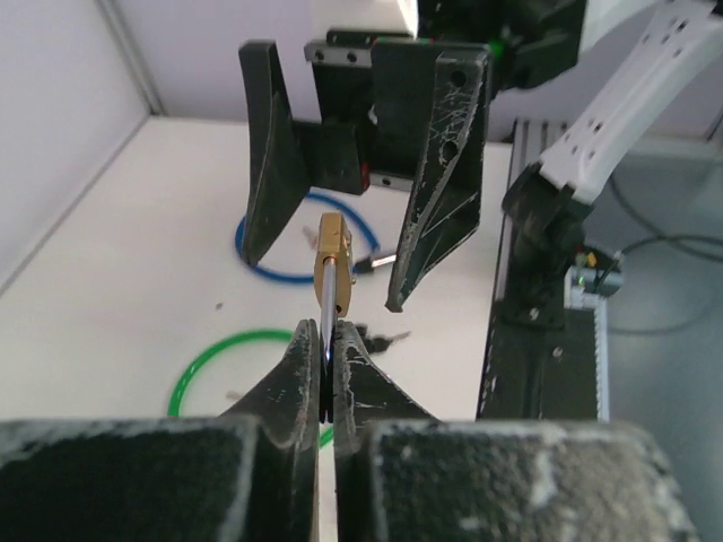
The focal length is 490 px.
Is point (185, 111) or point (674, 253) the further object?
point (185, 111)

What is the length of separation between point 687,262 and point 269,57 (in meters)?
0.608

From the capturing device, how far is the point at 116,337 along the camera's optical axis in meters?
0.637

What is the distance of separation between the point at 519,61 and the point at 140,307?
0.569 m

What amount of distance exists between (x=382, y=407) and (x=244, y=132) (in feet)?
2.921

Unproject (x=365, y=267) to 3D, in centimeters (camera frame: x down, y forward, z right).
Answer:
(-0.5, 65.4, 0.4)

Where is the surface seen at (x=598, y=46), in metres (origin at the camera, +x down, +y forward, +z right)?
(-0.326, 0.721, 0.342)

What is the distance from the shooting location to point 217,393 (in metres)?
0.576

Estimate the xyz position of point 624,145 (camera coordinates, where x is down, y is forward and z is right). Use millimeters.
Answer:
(-126, 499, 262)

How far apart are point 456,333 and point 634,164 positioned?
41.0 centimetres

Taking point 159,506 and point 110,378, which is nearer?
point 159,506

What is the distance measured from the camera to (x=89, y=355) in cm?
62.3

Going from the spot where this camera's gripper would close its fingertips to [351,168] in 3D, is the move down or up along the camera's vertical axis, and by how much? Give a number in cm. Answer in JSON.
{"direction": "up", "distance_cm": 8.1}

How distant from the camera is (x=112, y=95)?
892 millimetres

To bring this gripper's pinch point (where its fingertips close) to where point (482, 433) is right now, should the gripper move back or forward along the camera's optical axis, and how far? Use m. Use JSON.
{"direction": "back", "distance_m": 0.114}

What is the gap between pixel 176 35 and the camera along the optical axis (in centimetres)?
86.4

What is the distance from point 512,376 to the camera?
558mm

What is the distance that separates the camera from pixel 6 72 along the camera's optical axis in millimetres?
688

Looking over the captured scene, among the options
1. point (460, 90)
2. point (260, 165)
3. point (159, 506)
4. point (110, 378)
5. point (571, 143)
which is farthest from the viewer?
point (110, 378)

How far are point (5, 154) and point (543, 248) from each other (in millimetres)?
776

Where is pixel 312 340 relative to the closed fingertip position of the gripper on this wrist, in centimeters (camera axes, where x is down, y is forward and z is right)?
(-0.1, -2.5, -0.3)

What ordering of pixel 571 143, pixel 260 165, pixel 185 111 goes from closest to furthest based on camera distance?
pixel 260 165
pixel 571 143
pixel 185 111

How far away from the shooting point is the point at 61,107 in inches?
31.08

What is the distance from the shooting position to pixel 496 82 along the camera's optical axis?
324mm

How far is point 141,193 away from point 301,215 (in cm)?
29.8

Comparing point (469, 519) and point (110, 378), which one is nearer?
point (469, 519)

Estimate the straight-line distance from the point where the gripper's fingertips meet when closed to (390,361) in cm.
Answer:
44.5
